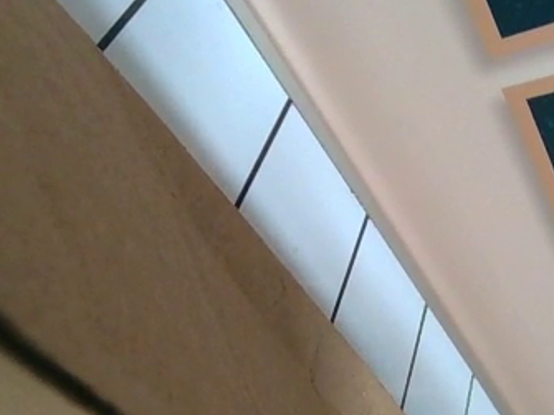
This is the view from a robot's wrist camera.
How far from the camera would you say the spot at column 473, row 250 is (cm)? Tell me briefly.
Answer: 48.8 cm from the camera.
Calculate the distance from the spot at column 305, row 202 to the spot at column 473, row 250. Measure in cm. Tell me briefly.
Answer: It comes to 17.4 cm.
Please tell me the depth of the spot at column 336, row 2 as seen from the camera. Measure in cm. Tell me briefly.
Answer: It's 37.6 cm away.
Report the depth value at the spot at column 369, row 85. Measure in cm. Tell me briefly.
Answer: I'd say 40.9 cm.
